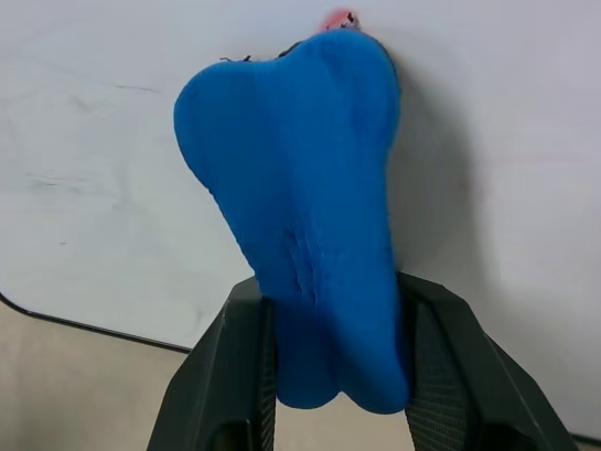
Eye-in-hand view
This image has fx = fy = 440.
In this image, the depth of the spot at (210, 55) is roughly 8.7 cm.
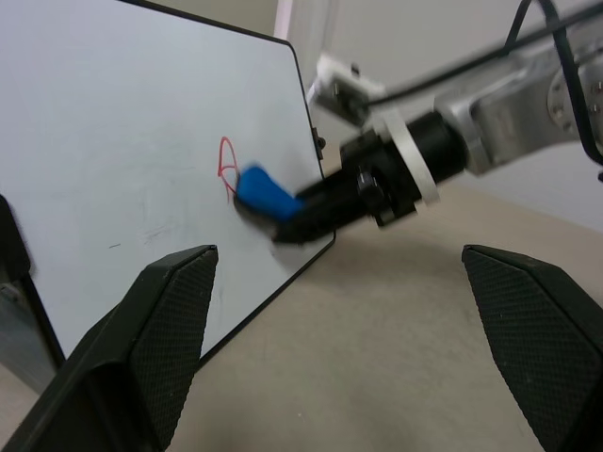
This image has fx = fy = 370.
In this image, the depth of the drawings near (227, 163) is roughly 24.6 cm.
